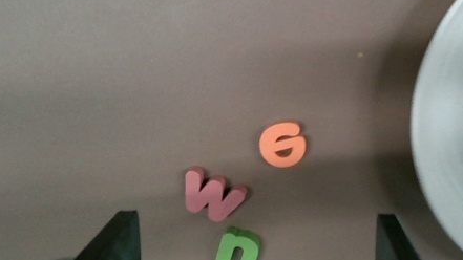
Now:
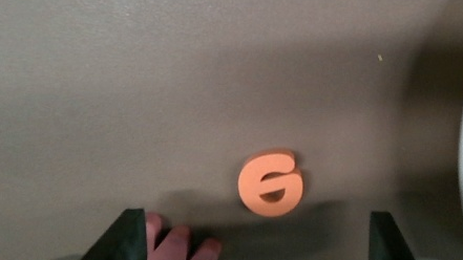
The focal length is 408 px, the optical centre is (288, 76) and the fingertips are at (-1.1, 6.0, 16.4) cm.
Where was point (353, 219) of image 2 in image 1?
[341, 169]
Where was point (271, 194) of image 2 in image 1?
[283, 151]
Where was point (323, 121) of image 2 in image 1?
[320, 99]
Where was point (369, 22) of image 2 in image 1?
[352, 29]
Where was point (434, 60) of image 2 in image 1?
[399, 57]
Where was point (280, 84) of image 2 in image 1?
[289, 73]
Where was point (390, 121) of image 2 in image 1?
[368, 100]
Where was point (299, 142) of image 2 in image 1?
[303, 114]
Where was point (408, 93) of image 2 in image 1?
[381, 80]
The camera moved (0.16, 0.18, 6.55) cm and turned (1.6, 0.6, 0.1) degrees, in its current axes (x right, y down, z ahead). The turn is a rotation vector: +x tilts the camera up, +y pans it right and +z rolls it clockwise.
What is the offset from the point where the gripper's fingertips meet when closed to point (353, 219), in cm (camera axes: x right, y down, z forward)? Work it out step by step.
In image 1: (341, 169)
Lens distortion: small
With the camera's turn undone = (341, 169) rotated by (-1.6, -0.6, -0.1) degrees = (337, 181)
Parallax in y = 181 - 219 = -38 px
Pixels from centre = 181 - 76 = 105 px
Depth = (focal length * move down - pixels from centre * move ahead) / parallax = (408 * 0.18 - 105 * 6.55) / (-38) = (73.44 - 687.75) / (-38) = -614.31 / (-38) = 16.2 cm
Right of the camera = (x - centre x) * depth / focal length = (353 - 288) * 16.2 / 408 = 2.6 cm
Down from the camera = (y - centre y) * depth / focal length = (219 - 76) * 16.2 / 408 = 5.7 cm
From the fingertips = (right, down, depth) - fingertips = (2.6, 5.7, 16.2) - (-1.1, 6.0, 16.4) = (3.7, -0.3, -0.2) cm
Would the fingertips close on that exact spot? maybe
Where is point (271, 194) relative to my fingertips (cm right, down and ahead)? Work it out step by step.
In image 1: (283, 151)
Lens distortion: small
With the camera's turn undone = (283, 151) rotated by (-1.6, -0.6, -0.1) degrees = (279, 163)
Parallax in y = 163 - 194 = -31 px
Pixels from centre = 163 - 76 = 87 px
Depth = (focal length * move down - pixels from centre * move ahead) / parallax = (408 * 0.18 - 87 * 6.55) / (-31) = (73.44 - 569.85) / (-31) = -496.41 / (-31) = 16.0 cm
Right of the camera = (x - centre x) * depth / focal length = (271 - 288) * 16.0 / 408 = -0.7 cm
Down from the camera = (y - centre y) * depth / focal length = (194 - 76) * 16.0 / 408 = 4.6 cm
From the fingertips = (right, down, depth) - fingertips = (-0.7, 4.6, 16.0) - (-1.1, 6.0, 16.4) = (0.4, -1.4, -0.4) cm
Would the fingertips close on that exact spot? maybe
